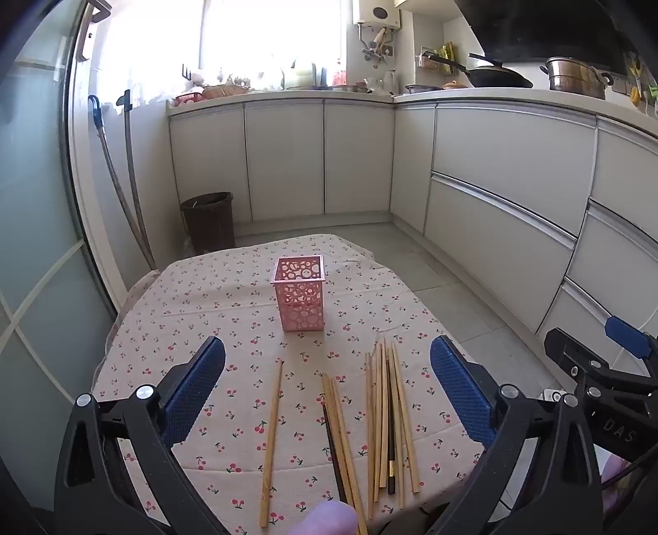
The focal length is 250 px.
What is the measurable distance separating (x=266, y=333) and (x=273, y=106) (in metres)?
1.127

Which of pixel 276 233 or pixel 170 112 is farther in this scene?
pixel 276 233

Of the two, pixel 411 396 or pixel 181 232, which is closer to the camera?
pixel 411 396

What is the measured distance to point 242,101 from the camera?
99.5cm

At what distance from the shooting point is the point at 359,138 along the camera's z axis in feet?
4.049

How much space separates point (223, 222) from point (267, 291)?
695mm

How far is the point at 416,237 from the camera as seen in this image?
4.249 ft

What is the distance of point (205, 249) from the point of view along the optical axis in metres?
1.057

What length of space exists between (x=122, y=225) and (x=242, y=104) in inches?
31.76

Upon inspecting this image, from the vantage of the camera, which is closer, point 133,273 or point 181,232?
point 133,273

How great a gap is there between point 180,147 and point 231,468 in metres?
1.338

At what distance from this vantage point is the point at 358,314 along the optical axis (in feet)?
1.457

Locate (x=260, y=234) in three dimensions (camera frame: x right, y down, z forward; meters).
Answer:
(-0.383, -0.192, 1.390)

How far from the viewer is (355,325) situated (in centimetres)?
41.9

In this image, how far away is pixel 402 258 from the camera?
117.4cm

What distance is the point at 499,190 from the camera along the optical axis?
66.3 centimetres

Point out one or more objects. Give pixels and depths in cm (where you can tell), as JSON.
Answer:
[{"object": "pink perforated holder", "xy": [299, 292], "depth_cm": 36.9}, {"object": "cherry-print tablecloth", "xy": [230, 304], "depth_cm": 46.6}, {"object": "dark waste bin", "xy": [208, 219], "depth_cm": 99.0}, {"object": "glass door", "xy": [38, 230]}]

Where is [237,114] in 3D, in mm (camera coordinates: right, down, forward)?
(-447, -757, 1024)
